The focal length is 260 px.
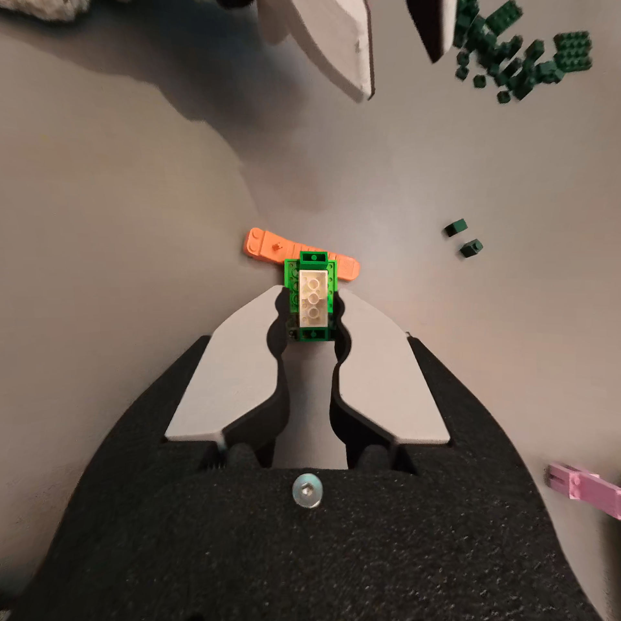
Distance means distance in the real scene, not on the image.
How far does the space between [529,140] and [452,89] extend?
0.243 ft

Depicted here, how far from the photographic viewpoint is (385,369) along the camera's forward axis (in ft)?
0.265

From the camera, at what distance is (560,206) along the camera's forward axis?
0.206 m

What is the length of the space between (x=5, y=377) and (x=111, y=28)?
0.695 ft

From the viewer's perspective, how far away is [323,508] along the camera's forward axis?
0.155 feet

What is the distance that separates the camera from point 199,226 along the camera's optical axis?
0.159 meters

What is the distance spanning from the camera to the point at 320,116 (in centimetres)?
17.8

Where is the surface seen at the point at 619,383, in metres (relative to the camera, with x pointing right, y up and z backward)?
(0.239, -0.056, -0.201)

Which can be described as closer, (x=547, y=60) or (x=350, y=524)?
(x=350, y=524)

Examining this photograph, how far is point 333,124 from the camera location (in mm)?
179

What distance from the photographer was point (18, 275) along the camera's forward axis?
141 millimetres

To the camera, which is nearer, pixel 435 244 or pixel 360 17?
pixel 360 17

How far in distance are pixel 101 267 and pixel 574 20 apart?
419mm

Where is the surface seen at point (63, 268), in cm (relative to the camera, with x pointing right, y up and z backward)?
(-13.7, 2.3, -14.5)

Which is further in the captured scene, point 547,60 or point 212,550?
point 547,60

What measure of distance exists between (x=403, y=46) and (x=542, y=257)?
19.0 cm

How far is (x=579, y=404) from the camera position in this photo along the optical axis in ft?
0.636
